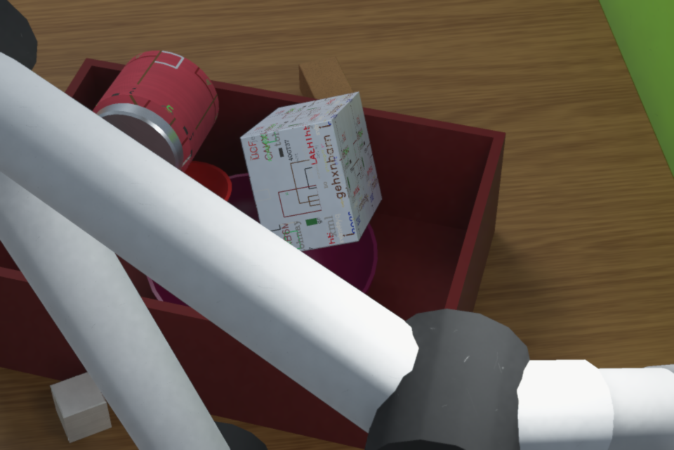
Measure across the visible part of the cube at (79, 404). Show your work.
Real span ≈ 4.7 cm
Edges: (70, 378), (91, 434)
Span in the image = √((91 − 70)² + (434 − 378)²) = 60 px
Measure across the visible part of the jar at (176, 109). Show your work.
Real span ≈ 8.7 cm
Edges: (120, 72), (208, 131)
Span in the image = √((208 − 120)² + (131 − 72)²) = 106 px
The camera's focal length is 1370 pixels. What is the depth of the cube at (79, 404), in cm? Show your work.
Depth = focal length × real span / span in the image = 1370 × 4.7 / 60 = 107.3 cm
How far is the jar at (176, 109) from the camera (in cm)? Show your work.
Depth = focal length × real span / span in the image = 1370 × 8.7 / 106 = 112.4 cm
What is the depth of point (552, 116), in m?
1.350
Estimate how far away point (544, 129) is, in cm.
133.7
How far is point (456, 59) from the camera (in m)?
1.411
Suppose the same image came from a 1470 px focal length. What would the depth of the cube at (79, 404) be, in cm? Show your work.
Depth = focal length × real span / span in the image = 1470 × 4.7 / 60 = 115.2 cm
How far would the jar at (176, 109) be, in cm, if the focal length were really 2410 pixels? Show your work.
Depth = focal length × real span / span in the image = 2410 × 8.7 / 106 = 197.8 cm
